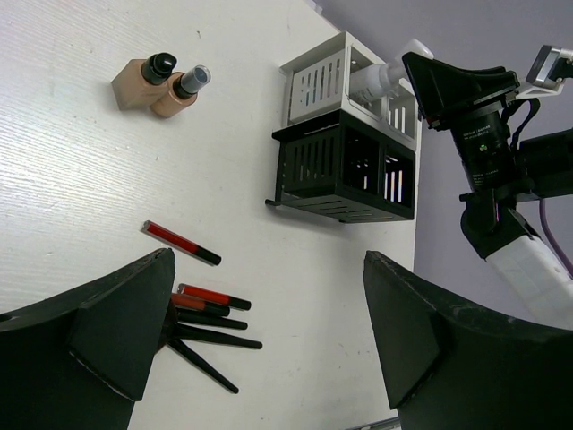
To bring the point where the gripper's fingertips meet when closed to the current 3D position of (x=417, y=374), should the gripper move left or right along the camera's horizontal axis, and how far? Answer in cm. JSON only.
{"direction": "right", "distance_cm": 4.1}

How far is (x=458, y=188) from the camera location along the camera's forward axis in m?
0.796

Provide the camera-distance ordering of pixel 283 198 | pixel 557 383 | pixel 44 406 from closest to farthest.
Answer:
pixel 557 383 < pixel 44 406 < pixel 283 198

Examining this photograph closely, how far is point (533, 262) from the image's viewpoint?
15.29 inches

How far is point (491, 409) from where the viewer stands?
6.2cm

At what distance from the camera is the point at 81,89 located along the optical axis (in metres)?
0.356

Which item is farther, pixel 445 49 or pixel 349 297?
pixel 445 49

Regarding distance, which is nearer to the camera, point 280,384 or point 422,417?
point 422,417

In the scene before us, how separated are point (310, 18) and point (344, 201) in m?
0.356

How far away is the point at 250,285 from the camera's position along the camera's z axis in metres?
0.483

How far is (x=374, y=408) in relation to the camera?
65.8 centimetres

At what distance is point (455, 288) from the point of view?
76.0cm

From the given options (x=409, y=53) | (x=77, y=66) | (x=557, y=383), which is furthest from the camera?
(x=409, y=53)

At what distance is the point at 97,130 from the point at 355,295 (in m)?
0.484

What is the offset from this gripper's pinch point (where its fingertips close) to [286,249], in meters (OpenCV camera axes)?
(0.016, 0.030, 0.381)

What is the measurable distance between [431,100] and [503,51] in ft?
1.333

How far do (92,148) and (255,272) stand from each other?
25.3cm

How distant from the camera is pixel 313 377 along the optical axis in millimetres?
555

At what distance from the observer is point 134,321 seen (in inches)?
4.38

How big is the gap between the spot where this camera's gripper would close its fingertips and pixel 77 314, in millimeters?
81

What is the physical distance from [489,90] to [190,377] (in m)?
0.475

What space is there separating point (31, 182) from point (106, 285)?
292mm

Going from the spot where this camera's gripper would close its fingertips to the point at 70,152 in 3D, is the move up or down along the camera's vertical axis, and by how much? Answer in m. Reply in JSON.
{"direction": "up", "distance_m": 0.082}

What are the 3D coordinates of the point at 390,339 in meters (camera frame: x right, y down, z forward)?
(0.035, 0.039, 0.112)

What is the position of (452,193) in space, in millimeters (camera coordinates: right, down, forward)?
(398, -58, 804)

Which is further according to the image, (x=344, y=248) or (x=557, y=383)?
(x=344, y=248)

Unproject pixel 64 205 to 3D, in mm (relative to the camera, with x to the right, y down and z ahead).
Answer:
(-210, -12, 341)
